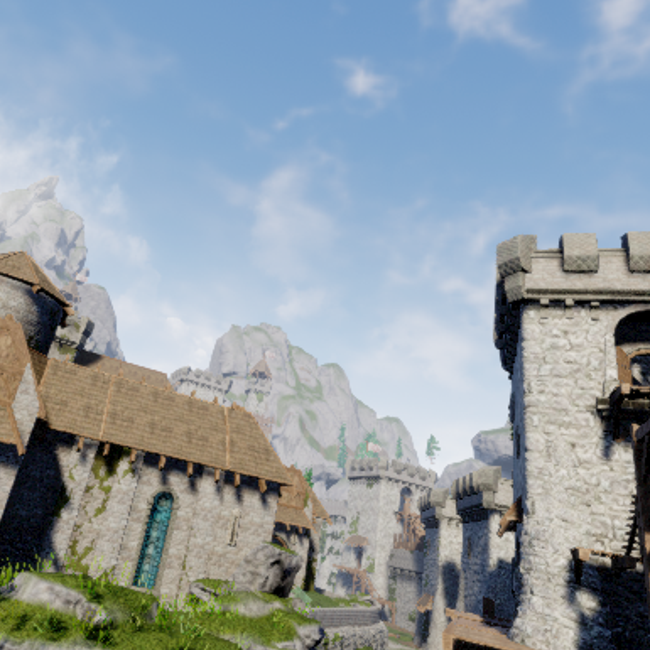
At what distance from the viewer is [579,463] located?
2372 cm

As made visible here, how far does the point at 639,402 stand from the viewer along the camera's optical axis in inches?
930

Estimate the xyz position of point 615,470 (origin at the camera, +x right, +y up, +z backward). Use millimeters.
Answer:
(11148, -5593, -23371)

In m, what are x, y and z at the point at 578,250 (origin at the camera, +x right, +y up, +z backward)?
(11.30, 3.49, -26.10)

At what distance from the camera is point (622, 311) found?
25.6m

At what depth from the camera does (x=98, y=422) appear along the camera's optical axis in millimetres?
22936

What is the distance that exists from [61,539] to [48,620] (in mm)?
8839

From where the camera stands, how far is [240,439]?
26.9 metres

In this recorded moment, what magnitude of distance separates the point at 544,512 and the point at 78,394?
1998 centimetres

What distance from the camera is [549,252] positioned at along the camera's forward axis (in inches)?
1063

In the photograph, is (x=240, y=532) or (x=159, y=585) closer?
(x=159, y=585)

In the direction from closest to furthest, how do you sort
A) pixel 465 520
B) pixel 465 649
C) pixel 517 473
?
pixel 465 649, pixel 517 473, pixel 465 520

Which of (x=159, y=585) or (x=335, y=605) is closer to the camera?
(x=159, y=585)

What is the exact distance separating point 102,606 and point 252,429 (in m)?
13.7

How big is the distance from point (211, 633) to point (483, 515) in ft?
124

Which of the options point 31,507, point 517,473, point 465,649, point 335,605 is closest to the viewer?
point 31,507

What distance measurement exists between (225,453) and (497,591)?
31.2 meters

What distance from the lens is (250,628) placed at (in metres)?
18.8

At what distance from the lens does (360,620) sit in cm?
4231

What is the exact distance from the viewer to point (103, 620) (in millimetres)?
14095

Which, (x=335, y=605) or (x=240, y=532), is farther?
(x=335, y=605)

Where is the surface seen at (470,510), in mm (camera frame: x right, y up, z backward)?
(12930, -17030, -53800)

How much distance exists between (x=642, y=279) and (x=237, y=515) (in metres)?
20.9
